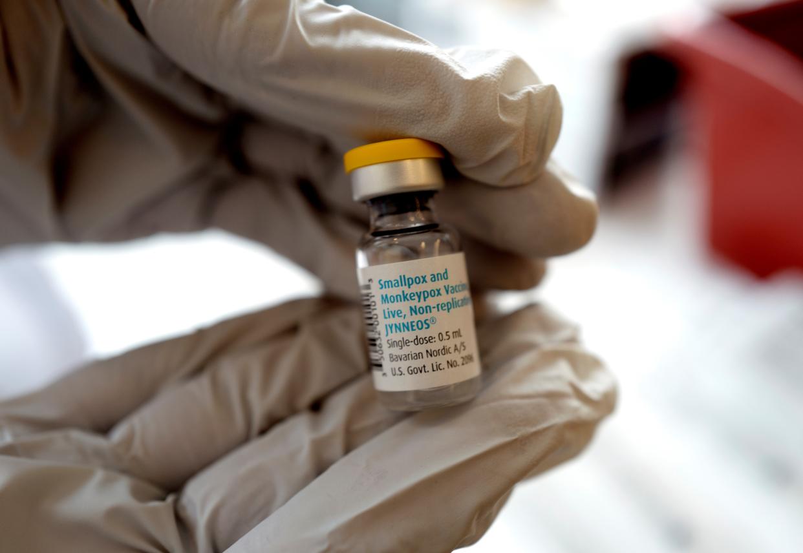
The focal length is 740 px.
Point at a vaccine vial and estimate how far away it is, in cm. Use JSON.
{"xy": [414, 280], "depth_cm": 10.3}
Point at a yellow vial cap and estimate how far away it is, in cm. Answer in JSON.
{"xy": [390, 152], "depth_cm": 10.5}
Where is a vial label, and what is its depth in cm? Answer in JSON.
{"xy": [420, 323], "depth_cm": 10.3}
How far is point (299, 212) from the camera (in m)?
0.14
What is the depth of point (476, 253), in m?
0.13
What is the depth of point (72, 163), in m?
0.14
